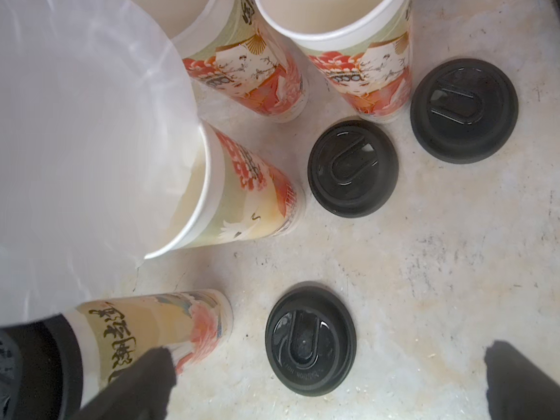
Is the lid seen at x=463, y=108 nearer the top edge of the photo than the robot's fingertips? Yes.
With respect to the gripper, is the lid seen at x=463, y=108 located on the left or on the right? I'm going with right.
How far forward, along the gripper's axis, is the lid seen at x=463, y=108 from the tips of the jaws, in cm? 22.2 cm in the pointing direction.
